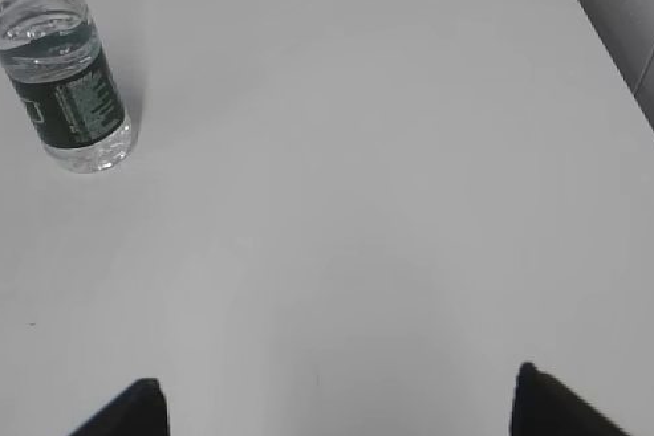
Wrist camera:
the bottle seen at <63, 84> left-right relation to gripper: left
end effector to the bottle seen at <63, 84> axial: 0.313 m
